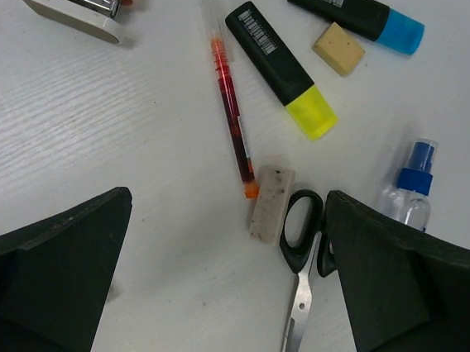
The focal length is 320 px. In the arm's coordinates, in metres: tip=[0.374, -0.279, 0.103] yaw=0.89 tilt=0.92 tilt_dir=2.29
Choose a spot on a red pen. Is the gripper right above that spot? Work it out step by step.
Red pen: at (211, 5)
Where the gripper would land: (205, 185)
Gap right in the image ~ 0.002 m
Gap up in the image ~ 0.125 m
Image right, in the arm's axes = (cos(yaw), sin(yaw)) = (cos(0.89), sin(0.89)) = (0.629, 0.777)
Image up, in the arm's axes = (-sin(yaw), cos(yaw)) = (-0.777, 0.629)
Move = gap right * image right + gap up * image up = 0.002 * (0.629, 0.777) + 0.125 * (-0.777, 0.629) = (-0.096, 0.080) m
Goal = tip + move = (0.374, -0.279) + (-0.096, 0.080) = (0.278, -0.199) m
Distance to move = sqrt((-0.096)**2 + 0.080**2) = 0.125 m
Lined up (within 0.02 m)? 0.125 >= 0.02, so no
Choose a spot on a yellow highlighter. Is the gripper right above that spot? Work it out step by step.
Yellow highlighter: at (268, 52)
Where the gripper would land: (205, 185)
Gap right in the image ~ 0.039 m
Gap up in the image ~ 0.091 m
Image right, in the arm's axes = (cos(yaw), sin(yaw)) = (cos(0.89), sin(0.89)) = (0.629, 0.777)
Image up, in the arm's axes = (-sin(yaw), cos(yaw)) = (-0.777, 0.629)
Move = gap right * image right + gap up * image up = 0.039 * (0.629, 0.777) + 0.091 * (-0.777, 0.629) = (-0.046, 0.088) m
Goal = tip + move = (0.374, -0.279) + (-0.046, 0.088) = (0.328, -0.191) m
Distance to move = sqrt((-0.046)**2 + 0.088**2) = 0.099 m
Lined up (within 0.02 m)? 0.099 >= 0.02, so no
